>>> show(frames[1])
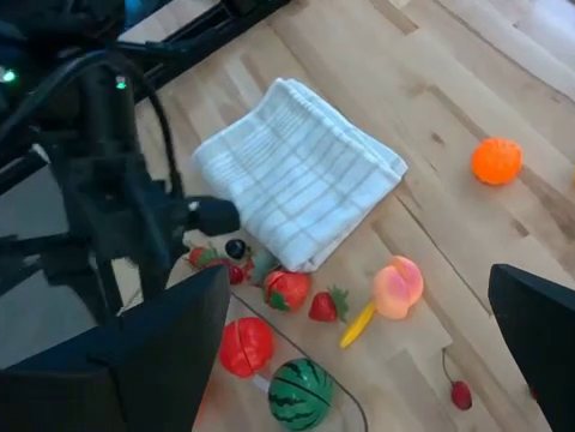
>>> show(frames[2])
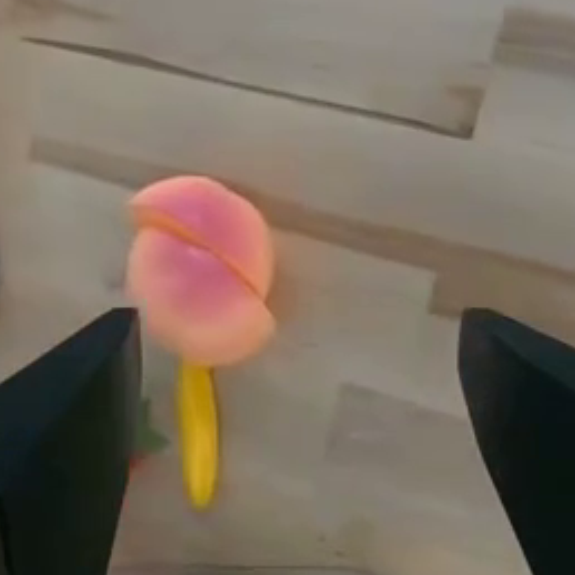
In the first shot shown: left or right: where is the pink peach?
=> right
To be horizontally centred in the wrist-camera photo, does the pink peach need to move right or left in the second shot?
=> right
